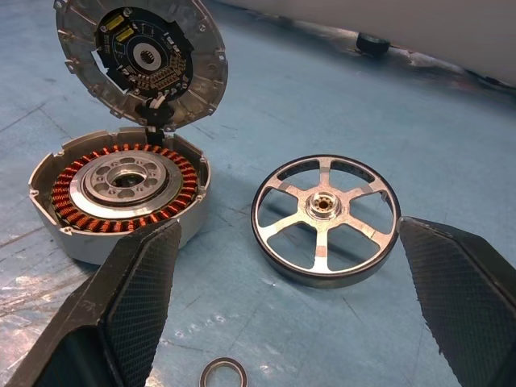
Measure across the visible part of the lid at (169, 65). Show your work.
Actual span ≈ 9.1 cm
Opposite edges: (67, 65), (226, 65)
Apparent span = 226 - 67 = 159 px
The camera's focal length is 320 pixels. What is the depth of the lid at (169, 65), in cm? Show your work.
Depth = focal length * actual span / apparent span = 320 * 9.1 / 159 = 18.3 cm
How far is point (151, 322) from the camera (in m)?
0.077
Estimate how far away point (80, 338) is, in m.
0.057
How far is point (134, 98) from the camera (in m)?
0.198
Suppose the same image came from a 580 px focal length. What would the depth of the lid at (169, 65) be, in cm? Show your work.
Depth = focal length * actual span / apparent span = 580 * 9.1 / 159 = 33.2 cm
